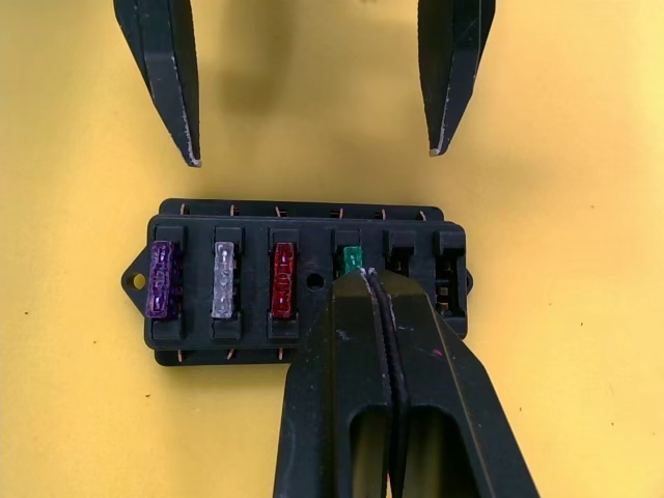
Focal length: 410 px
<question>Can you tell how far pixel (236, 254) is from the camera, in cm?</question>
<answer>I'd estimate 11 cm.</answer>
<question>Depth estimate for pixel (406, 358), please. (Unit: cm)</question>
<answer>6 cm or so.</answer>
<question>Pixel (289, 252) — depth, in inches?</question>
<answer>I'd estimate 4 in.</answer>
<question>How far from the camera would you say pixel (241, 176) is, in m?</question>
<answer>The camera is 0.14 m from pixel (241, 176).</answer>
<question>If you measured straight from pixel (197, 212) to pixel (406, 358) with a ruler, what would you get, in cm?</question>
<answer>It's about 9 cm.</answer>
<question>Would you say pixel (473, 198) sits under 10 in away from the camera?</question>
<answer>Yes.</answer>
